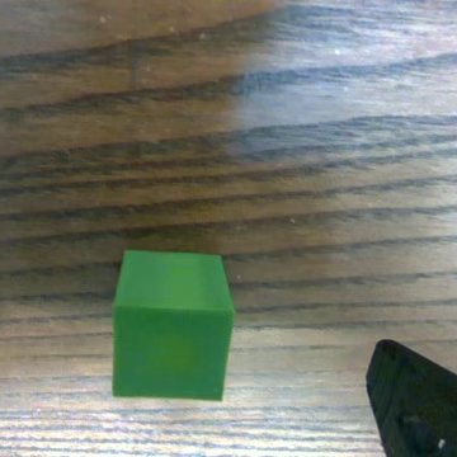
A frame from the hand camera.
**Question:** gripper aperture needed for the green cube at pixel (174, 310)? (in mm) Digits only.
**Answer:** 25

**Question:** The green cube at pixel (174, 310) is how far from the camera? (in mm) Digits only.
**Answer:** 87

